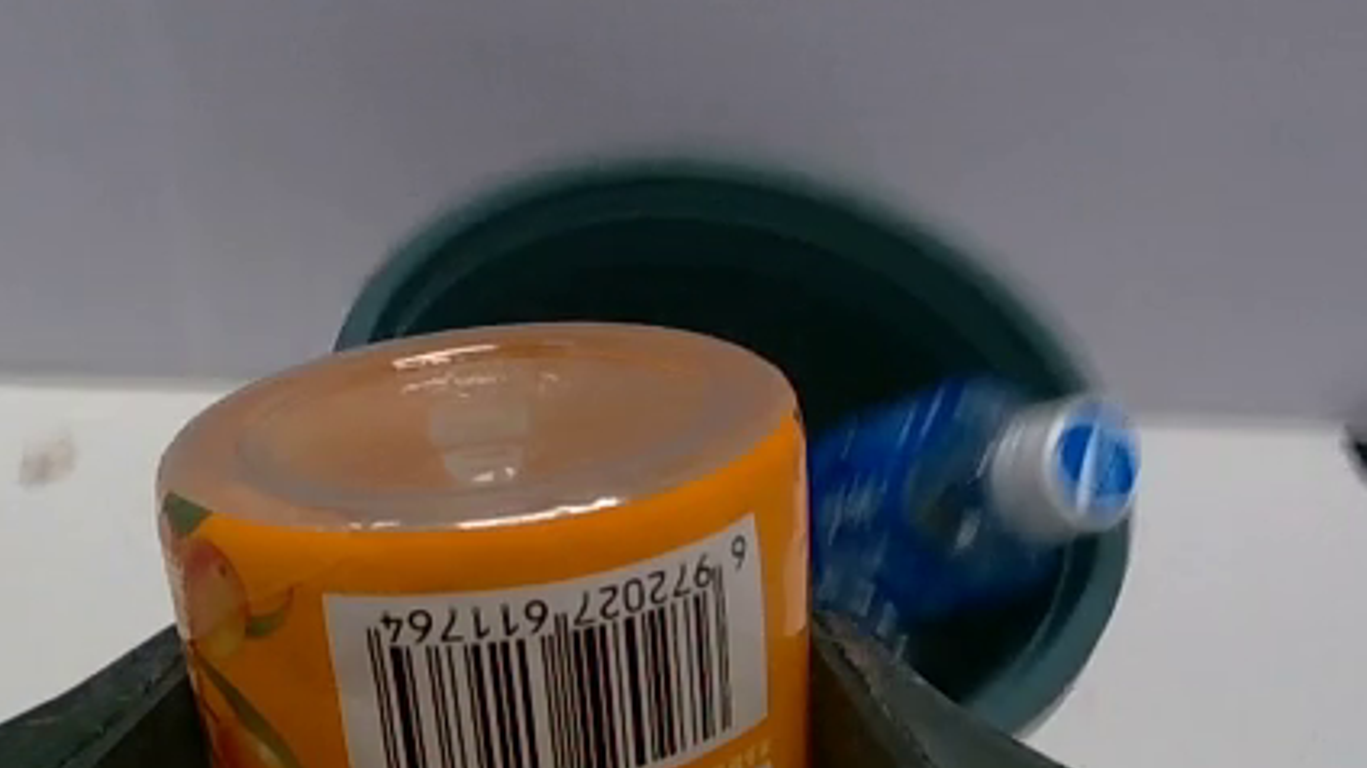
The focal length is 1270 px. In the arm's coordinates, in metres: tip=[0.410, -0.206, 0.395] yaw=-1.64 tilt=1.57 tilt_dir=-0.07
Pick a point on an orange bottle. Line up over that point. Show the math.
Orange bottle: at (488, 569)
Going straight down, the gripper lands at: (530, 635)
Gap right in the picture ≈ -0.007 m
Gap up in the picture ≈ -0.028 m (measured parallel to the ground, though from here the point appears above the landing spot)
Picture right, in the arm's axes = (cos(yaw), sin(yaw)) = (cos(-1.64), sin(-1.64)) = (-0.069, -0.998)
Picture up, in the arm's axes = (-sin(yaw), cos(yaw)) = (0.998, -0.069)
Move = gap right * picture right + gap up * picture up = -0.007 * (-0.069, -0.998) + (-0.028) * (0.998, -0.069) = (-0.027, 0.009) m
New position = tip + move = (0.410, -0.206) + (-0.027, 0.009) = (0.383, -0.197) m
Distance to move = sqrt((-0.027)^2 + 0.009^2) = 0.028 m
Lined up before moving (within 0.02 m)? 0.028 >= 0.02, so no
